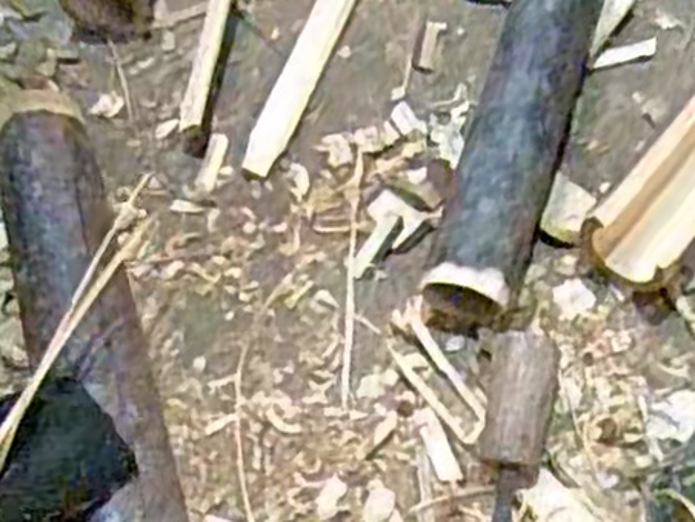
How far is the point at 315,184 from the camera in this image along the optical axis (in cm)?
72.1

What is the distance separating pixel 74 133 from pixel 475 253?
0.925 feet

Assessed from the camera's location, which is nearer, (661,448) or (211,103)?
(661,448)

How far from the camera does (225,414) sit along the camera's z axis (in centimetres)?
65.1

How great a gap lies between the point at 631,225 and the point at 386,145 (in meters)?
0.185

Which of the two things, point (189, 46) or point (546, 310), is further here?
point (189, 46)

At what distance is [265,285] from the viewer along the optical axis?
690 mm

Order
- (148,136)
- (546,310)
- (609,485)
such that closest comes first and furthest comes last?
(609,485)
(546,310)
(148,136)

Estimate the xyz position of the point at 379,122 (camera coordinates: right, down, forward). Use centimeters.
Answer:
(2.3, -10.2, 74.7)

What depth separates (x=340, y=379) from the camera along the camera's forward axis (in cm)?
65.6

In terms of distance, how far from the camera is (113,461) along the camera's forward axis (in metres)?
0.559

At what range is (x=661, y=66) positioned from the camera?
0.754 m

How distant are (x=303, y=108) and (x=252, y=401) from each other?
0.228 m

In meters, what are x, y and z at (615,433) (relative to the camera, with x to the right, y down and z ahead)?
(0.169, 0.109, 0.627)

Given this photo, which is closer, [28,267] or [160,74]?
[28,267]

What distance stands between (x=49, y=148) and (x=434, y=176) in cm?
26.2

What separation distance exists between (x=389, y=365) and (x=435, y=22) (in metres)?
0.284

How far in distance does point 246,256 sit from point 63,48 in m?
0.233

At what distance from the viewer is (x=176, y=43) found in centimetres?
77.7

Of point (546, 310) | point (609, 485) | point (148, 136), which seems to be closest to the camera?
point (609, 485)

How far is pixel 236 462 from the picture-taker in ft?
2.083

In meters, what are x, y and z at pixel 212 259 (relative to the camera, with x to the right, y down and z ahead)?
(-0.094, -0.001, 0.701)

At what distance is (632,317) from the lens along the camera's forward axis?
661 millimetres
